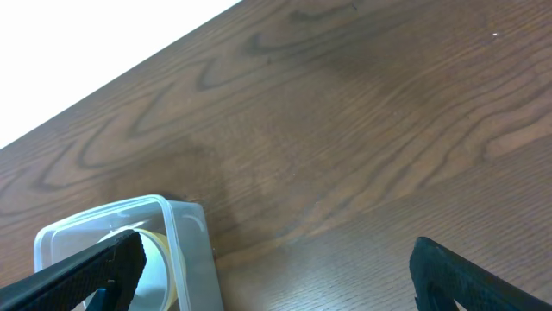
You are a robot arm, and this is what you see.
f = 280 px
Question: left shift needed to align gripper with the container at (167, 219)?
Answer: Yes

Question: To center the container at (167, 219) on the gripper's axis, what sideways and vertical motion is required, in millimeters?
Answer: Left: 110 mm / down: 109 mm

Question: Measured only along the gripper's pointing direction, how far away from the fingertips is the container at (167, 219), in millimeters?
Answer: 161 mm

